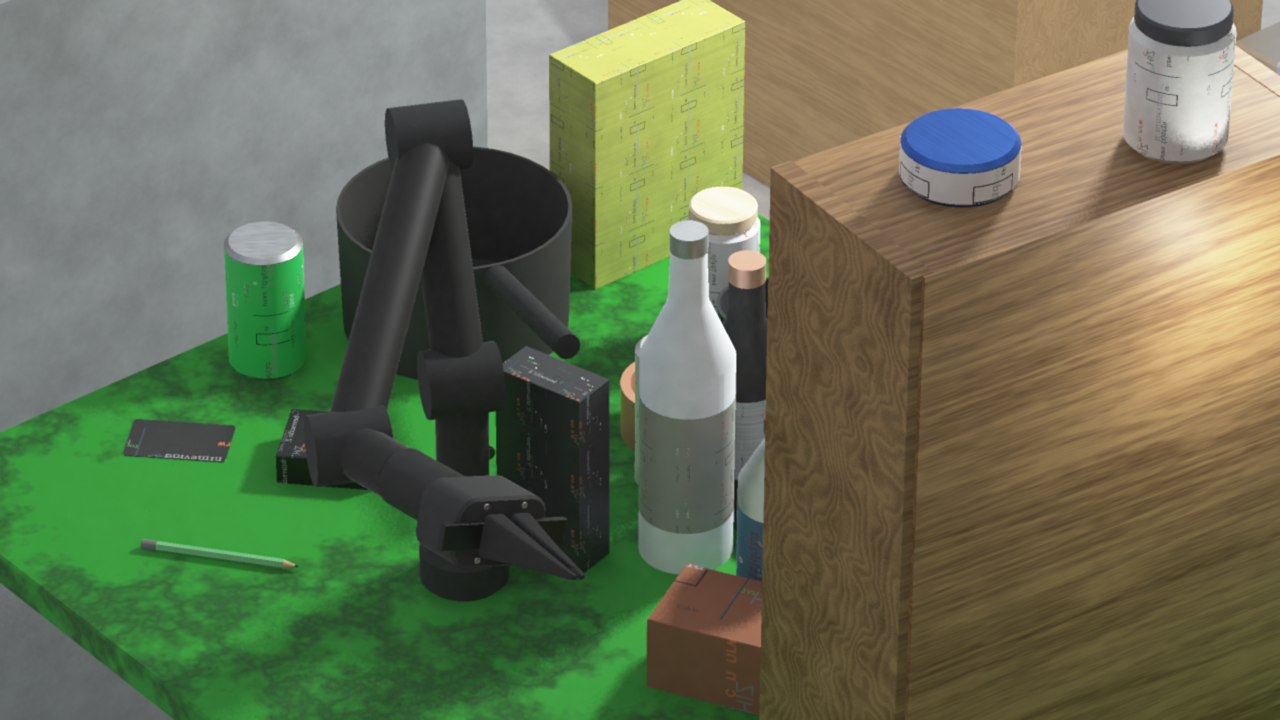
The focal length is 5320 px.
The range from the camera to the box @ (645, 131) is 4.6 m.
The depth of the spot at pixel (42, 193) is 4.7 m.
From the lens, the can @ (265, 300) is about 4.4 m away.
The camera sees the card @ (179, 440) at a depth of 4.4 m.
Seen from the camera, the spot at pixel (814, 478) lies at a depth of 3.8 m.
distance from the card @ (179, 440) to the box @ (645, 131) is roughly 0.5 m
The camera sees the spot at pixel (1251, 158) at a depth of 3.8 m.
